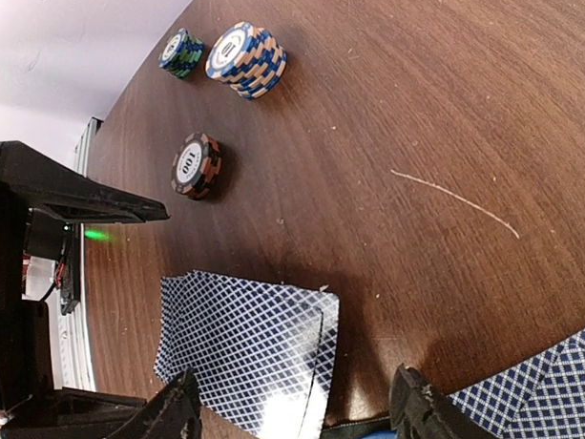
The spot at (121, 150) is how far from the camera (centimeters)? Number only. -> 31.6
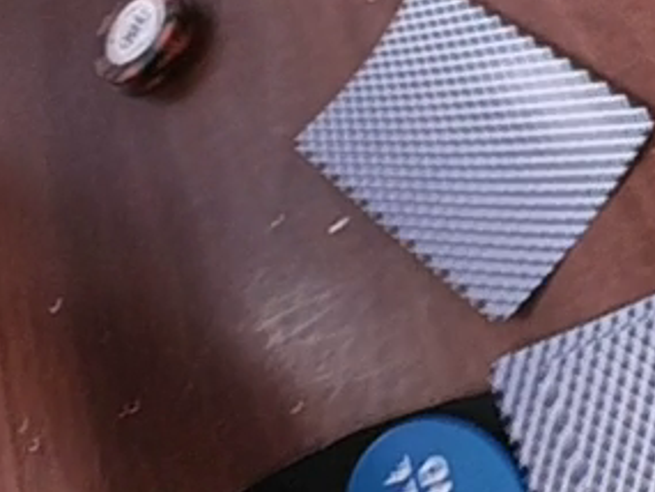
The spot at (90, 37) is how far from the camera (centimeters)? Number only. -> 31.0
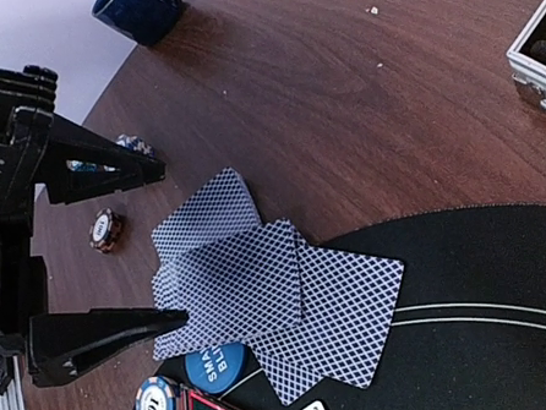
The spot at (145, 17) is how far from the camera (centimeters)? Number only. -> 45.3
